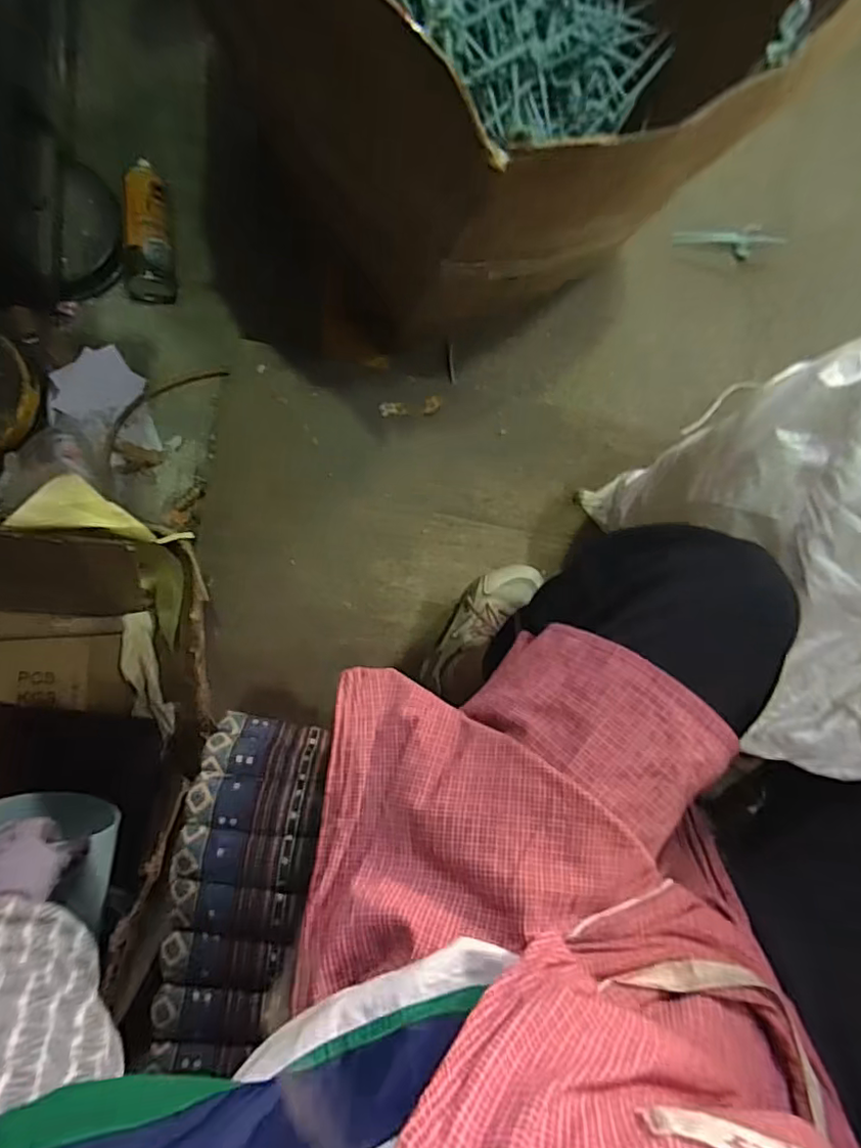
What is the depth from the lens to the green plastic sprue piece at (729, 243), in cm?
100.1
